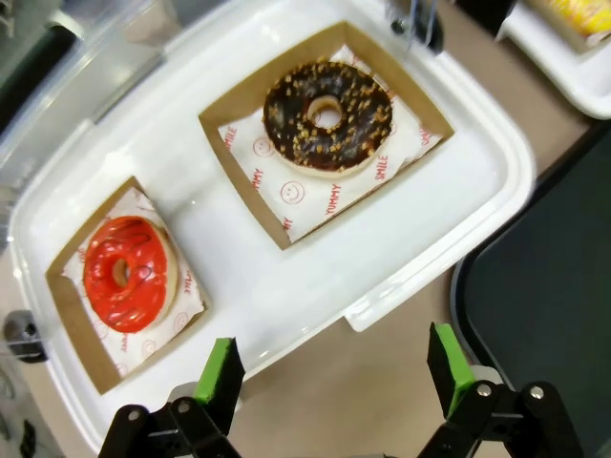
Q1. Which is closest to the camera between the red-iced donut at x=124, y=272 and the point at x=467, y=375?
A1. point at x=467, y=375

Q2. Which is closest to the camera between the point at x=532, y=169 and the point at x=109, y=257?
A2. point at x=532, y=169

Q3. What's the camera depth reading for the point at x=391, y=32? Answer in centimetres.
A3. 23.9

Q4. The point at x=473, y=82 is how far from the camera? Answer in centimetres.
A4. 22.5

Q5. Between the red-iced donut at x=124, y=272 and the point at x=391, y=32, how far is it? Answer in centimetres.
A5. 29.3

